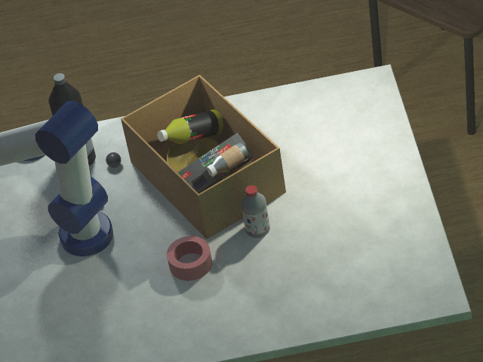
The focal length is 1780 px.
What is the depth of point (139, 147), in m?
4.794
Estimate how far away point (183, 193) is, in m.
4.675
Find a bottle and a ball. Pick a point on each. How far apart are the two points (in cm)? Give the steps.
Bottle: pixel (192, 127), depth ≈ 481.5 cm
Ball: pixel (113, 160), depth ≈ 489.6 cm
Gap in the image plane ≈ 23.7 cm
Depth gap = 489.6 - 481.5 = 8.1 cm
Distance = √(gap in the image plane² + depth gap²) = √(23.7² + 8.1²) = 25.0 cm
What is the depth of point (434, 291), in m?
4.484
